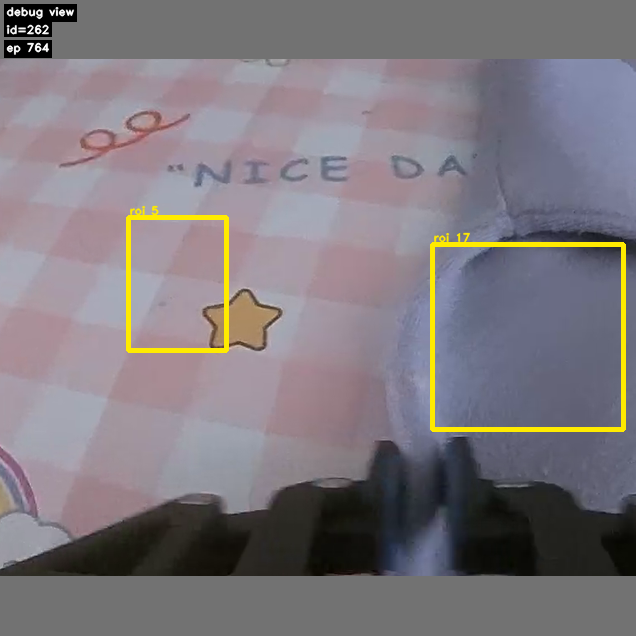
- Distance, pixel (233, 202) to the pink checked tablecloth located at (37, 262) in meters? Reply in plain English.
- The estimated distance from the pink checked tablecloth located at (37, 262) to pixel (233, 202) is 0.081 m.
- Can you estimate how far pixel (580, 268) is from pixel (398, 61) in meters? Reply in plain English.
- Between pixel (398, 61) and pixel (580, 268), the distance is 0.169 m.
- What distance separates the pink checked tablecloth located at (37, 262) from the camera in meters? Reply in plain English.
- In camera coordinates, the pink checked tablecloth located at (37, 262) has a depth of 0.221 m.
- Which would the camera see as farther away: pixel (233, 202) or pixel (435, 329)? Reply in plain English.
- Comparing how far pixel (233, 202) and pixel (435, 329) are from the camera, the farther is pixel (233, 202).
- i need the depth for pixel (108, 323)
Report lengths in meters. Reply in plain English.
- Pixel (108, 323) appears at a camera distance of 0.203 m.
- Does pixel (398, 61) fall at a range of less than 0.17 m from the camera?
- No
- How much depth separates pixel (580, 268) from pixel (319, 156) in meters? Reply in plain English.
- The difference in camera distance, pixel (319, 156) minus pixel (580, 268), is 0.053 m.
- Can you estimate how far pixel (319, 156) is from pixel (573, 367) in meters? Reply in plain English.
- The distance from pixel (573, 367) to pixel (319, 156) is 0.138 m.
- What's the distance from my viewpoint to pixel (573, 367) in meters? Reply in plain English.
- From the viewpoint of this photo, pixel (573, 367) is 0.180 m away.
